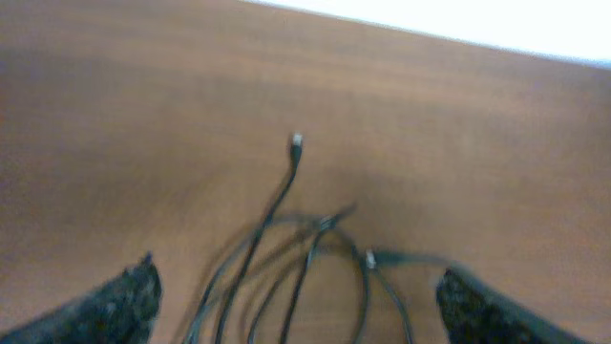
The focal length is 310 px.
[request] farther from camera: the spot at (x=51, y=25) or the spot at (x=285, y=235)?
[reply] The spot at (x=51, y=25)
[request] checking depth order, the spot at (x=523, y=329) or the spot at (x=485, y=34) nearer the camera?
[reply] The spot at (x=523, y=329)
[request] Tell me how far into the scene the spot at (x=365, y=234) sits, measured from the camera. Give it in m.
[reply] Roughly 0.281 metres
